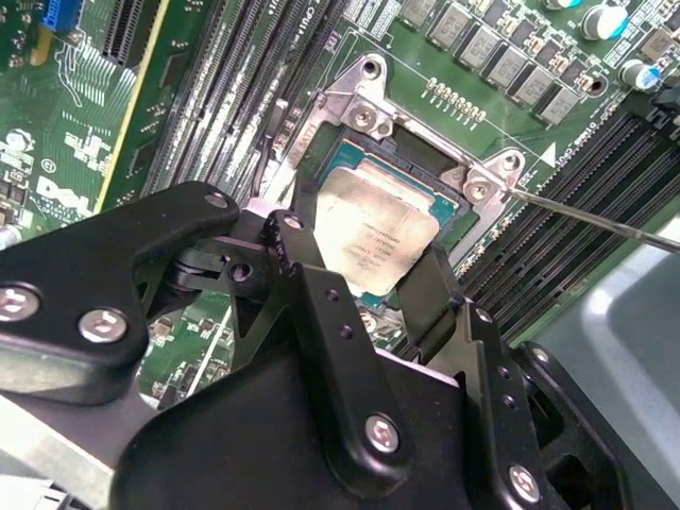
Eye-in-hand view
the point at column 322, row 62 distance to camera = 0.129 m.
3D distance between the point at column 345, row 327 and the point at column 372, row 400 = 0.017 m.
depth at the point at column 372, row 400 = 0.068 m.
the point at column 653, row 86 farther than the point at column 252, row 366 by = 0.048 m.
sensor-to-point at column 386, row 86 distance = 0.131 m.
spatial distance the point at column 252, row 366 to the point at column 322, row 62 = 0.096 m.
